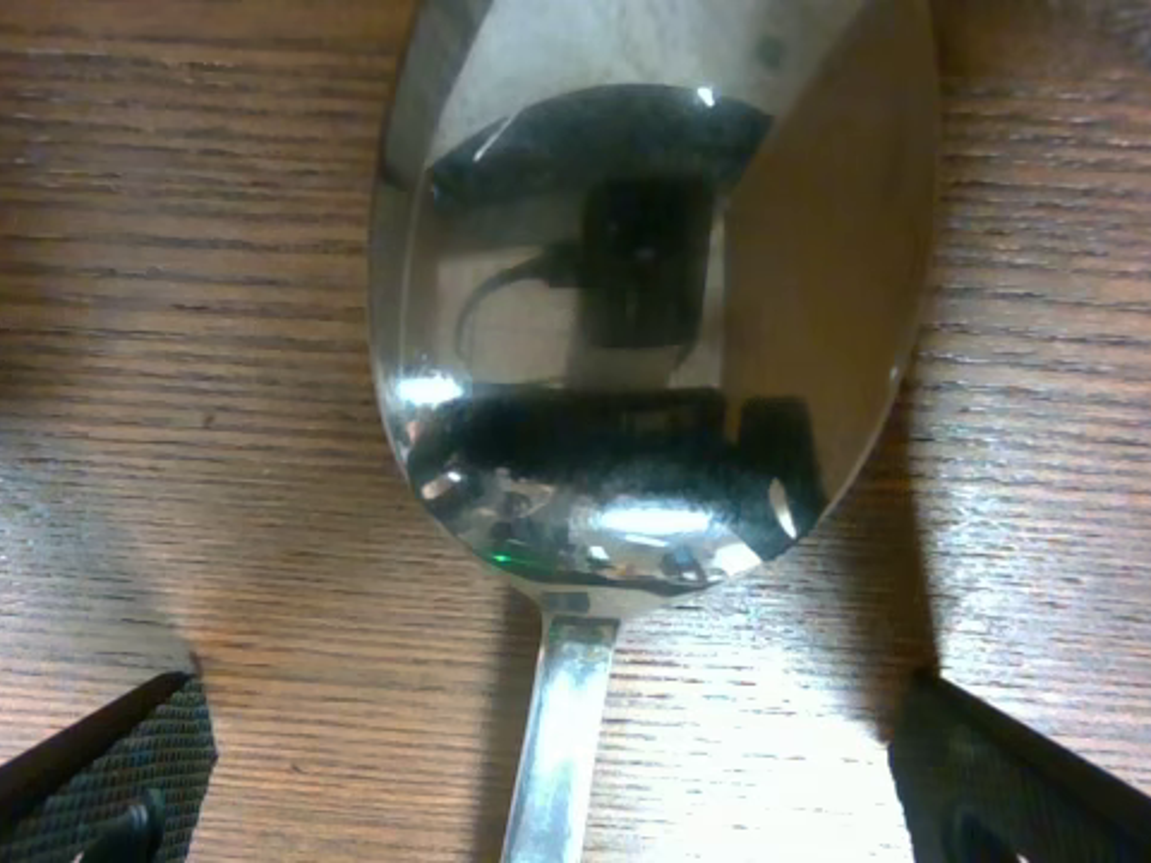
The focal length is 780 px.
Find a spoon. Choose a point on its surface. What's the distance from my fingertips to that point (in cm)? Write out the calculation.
Where the fingertips would meet: pixel (540, 714), depth ≈ 9.5 cm
Spoon: pixel (653, 200), depth ≈ 6.1 cm
Forward = object depth - fingertip depth = 6.1 - 9.5 = -3.4 cm
Right of the fingertips ≈ 0.9 cm
Down from the fingertips ≈ -5.3 cm
Straight-line distance = √(forward² + right² + down²) = √((-3.4)² + 0.9² + (-5.3)²) = 6.4 cm
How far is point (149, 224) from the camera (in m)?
0.07
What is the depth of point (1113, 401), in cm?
7.7
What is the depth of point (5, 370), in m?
0.08
